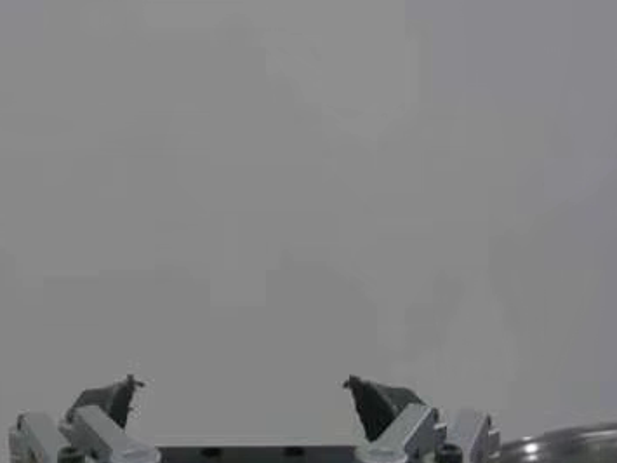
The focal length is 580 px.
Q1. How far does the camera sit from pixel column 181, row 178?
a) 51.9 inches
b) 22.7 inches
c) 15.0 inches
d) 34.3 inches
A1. b

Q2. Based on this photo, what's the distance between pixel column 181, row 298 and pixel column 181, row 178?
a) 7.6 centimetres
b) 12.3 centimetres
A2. b

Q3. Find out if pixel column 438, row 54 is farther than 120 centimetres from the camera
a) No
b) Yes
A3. a

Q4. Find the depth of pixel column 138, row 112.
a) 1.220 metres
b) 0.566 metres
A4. b

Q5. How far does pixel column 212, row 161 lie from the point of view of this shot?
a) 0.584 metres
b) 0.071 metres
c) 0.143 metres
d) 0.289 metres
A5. a

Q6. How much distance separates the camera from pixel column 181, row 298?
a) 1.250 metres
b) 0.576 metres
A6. b

